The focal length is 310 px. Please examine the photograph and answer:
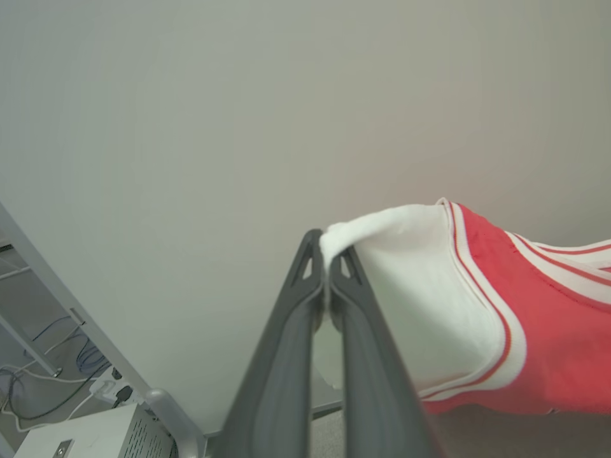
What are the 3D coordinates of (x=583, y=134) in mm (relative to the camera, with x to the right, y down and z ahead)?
(355, -121, 371)

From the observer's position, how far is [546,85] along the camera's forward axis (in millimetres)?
339

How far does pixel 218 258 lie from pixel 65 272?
21.0cm

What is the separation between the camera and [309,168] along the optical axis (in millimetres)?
373

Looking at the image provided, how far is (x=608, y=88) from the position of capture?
343mm

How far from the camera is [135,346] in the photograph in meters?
0.50

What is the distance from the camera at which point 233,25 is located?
29.6 centimetres

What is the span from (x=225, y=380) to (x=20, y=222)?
38.4cm

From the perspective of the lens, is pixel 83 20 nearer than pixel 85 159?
Yes

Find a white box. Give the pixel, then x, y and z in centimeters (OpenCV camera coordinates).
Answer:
(98,439), at (-39.6, 40.3, 59.2)

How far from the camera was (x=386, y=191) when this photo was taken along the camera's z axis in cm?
39.3

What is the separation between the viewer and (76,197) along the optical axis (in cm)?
37.3

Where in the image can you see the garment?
(576, 344)

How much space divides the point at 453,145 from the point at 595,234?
293mm

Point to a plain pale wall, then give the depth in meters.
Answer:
(225,95), 0.328 meters

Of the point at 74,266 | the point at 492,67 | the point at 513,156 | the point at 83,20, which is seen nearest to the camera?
the point at 83,20

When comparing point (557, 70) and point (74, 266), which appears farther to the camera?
point (74, 266)

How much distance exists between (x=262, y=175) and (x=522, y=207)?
1.171 feet

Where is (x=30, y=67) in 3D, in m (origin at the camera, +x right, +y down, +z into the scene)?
(-0.280, -0.165, 0.303)

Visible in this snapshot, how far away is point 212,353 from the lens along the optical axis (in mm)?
513
